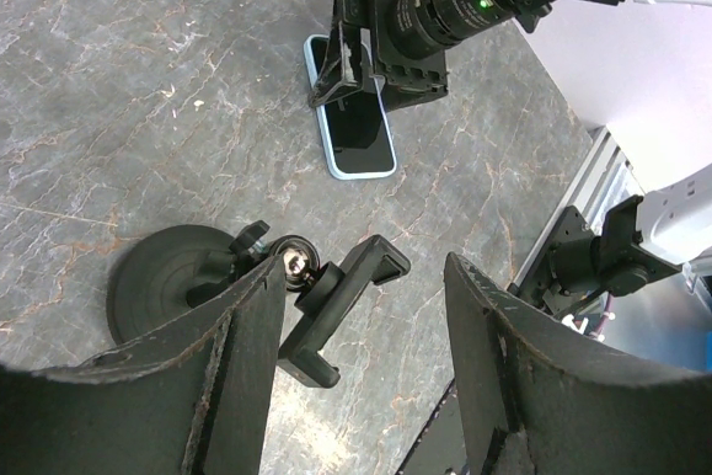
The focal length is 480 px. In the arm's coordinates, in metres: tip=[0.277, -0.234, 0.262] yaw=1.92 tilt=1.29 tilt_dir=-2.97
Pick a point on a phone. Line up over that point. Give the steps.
Phone: pixel (353, 122)
Spot straight below the gripper: (186, 333)
Gap right in the picture ≈ 0.130 m
Gap up in the picture ≈ 0.209 m
Picture right, in the arm's axes = (cos(yaw), sin(yaw)) = (cos(1.92), sin(1.92)) = (-0.342, 0.940)
Picture up, in the arm's axes = (-sin(yaw), cos(yaw)) = (-0.940, -0.342)
Move = gap right · picture right + gap up · picture up = 0.130 · (-0.342, 0.940) + 0.209 · (-0.940, -0.342) = (-0.241, 0.051) m
Target = tip + move = (0.277, -0.234) + (-0.241, 0.051) = (0.036, -0.183) m
Distance to move = √((-0.241)² + 0.051²) = 0.246 m
Lined up already (within 0.02 m)? 0.246 ≥ 0.02, so no
